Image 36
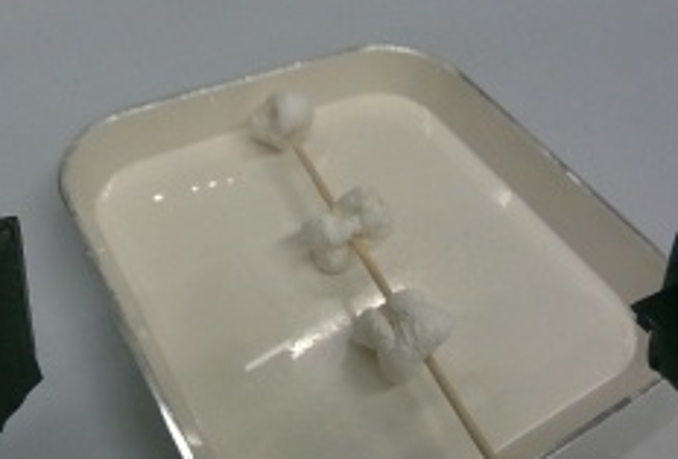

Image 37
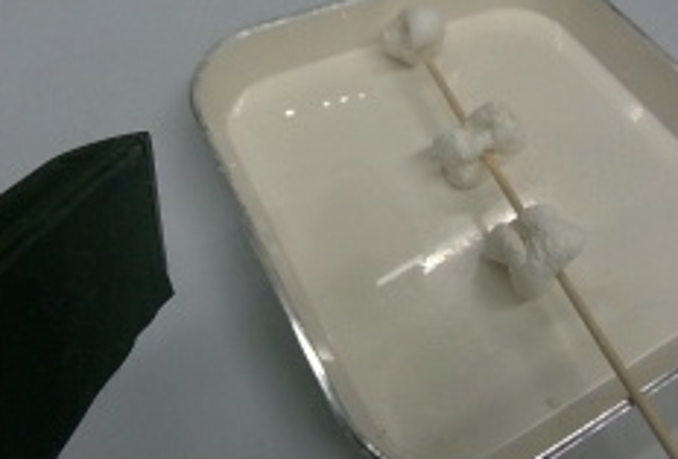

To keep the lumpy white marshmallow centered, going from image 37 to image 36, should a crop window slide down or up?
down
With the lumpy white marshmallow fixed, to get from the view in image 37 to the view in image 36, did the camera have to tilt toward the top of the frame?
yes
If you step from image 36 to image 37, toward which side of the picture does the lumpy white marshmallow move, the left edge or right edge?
right edge
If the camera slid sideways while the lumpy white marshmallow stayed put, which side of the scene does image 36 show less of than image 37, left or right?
left
